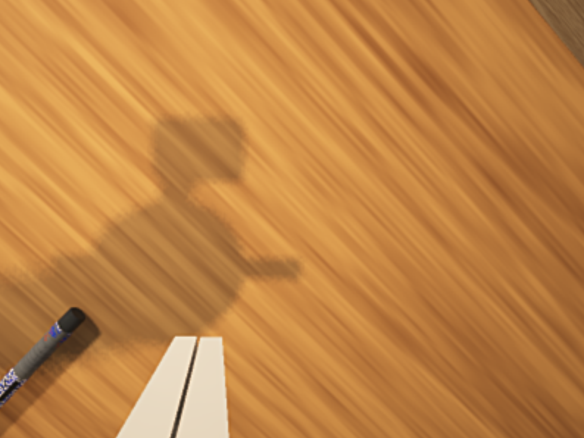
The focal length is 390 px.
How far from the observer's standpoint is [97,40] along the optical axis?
0.187 meters

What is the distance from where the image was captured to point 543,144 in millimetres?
229

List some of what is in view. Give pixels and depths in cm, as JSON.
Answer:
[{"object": "marker", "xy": [24, 369], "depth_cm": 20.1}]

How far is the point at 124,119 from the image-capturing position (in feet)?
0.643

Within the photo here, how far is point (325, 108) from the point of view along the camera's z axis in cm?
21.0

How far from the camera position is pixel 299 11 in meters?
0.200

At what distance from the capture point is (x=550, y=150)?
231 millimetres

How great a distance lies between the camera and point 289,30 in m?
0.200

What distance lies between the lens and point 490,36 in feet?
0.706
